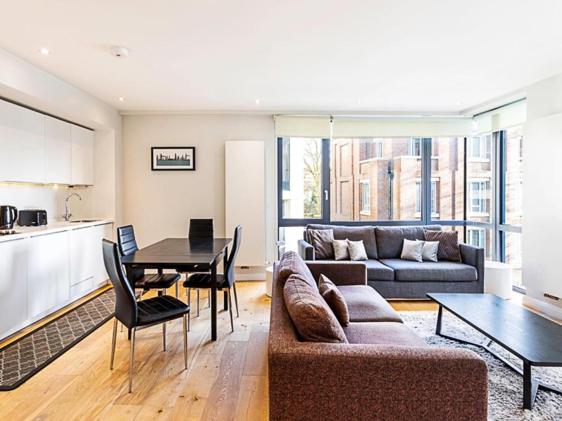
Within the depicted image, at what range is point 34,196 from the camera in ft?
13.8

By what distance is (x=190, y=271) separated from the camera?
3773 millimetres

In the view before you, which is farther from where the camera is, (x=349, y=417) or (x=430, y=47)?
(x=430, y=47)

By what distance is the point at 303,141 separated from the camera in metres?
5.39

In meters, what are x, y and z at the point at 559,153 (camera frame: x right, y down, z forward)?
(2.87, -0.58, 3.55)

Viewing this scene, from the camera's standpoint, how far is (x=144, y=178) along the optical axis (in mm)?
5268

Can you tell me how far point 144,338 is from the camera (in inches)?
126

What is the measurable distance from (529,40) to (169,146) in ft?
14.7

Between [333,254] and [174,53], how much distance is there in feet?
10.0

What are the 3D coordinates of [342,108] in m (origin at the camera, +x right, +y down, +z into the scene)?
(0.90, -1.49, 5.04)

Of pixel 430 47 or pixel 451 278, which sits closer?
pixel 430 47

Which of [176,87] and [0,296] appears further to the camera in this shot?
[176,87]

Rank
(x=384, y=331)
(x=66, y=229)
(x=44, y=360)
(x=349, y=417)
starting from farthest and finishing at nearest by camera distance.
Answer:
(x=66, y=229), (x=44, y=360), (x=384, y=331), (x=349, y=417)

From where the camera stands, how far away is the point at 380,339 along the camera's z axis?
2112mm

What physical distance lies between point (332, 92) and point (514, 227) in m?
3.06

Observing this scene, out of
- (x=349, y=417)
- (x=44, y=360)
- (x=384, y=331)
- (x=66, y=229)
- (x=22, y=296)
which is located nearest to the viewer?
(x=349, y=417)

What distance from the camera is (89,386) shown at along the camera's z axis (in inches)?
93.7

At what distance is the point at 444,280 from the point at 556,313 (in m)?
1.13

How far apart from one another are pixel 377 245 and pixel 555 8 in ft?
10.3

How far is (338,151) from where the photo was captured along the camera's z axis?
5.43 metres

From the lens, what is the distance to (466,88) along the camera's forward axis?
413cm

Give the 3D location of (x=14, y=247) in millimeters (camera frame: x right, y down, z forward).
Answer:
(-2451, 340, 3174)

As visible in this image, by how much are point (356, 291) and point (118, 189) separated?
3.82 meters
